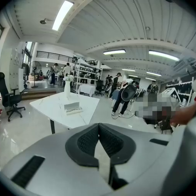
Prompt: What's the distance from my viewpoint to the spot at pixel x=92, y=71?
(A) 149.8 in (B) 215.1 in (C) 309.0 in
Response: A

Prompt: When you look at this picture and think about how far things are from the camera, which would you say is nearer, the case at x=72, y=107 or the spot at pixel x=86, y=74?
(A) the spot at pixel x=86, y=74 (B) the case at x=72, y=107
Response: B

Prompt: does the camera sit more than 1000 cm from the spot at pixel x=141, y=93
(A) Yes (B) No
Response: B

